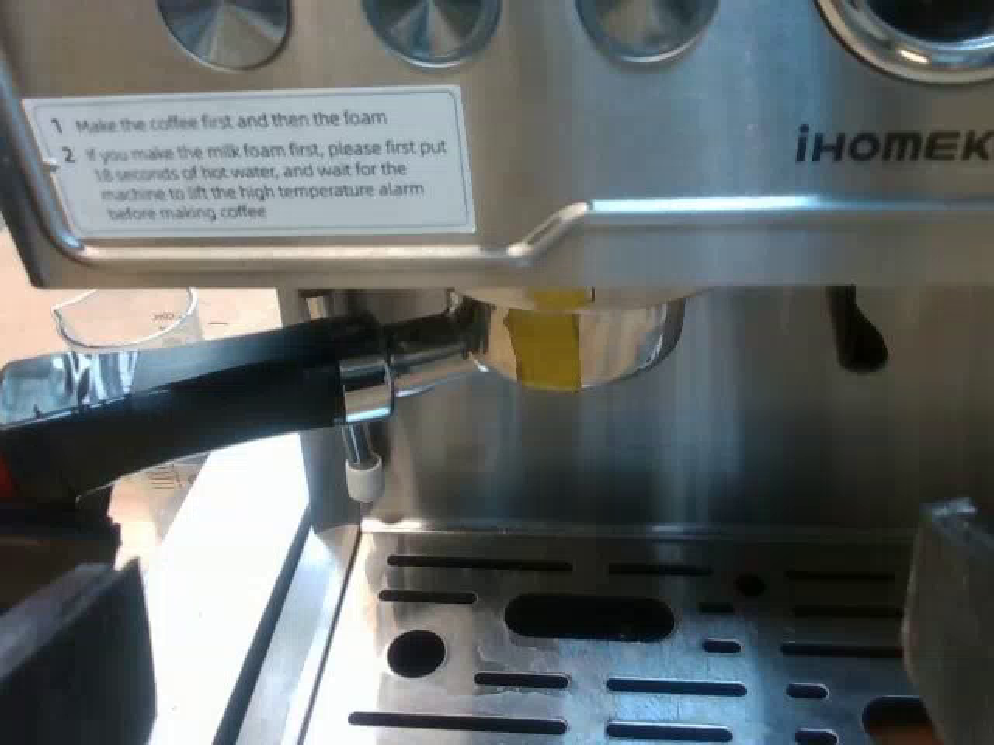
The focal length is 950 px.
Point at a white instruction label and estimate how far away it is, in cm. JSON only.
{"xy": [357, 162], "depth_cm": 15.1}
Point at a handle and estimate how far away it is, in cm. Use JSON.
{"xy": [215, 395], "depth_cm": 20.7}
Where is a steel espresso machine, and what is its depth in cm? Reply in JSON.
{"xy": [629, 363], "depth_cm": 21.0}
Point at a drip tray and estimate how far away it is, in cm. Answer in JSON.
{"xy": [491, 640], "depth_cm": 31.2}
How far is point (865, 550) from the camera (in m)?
0.333
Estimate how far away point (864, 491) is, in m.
0.330
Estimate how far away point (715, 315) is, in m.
0.294
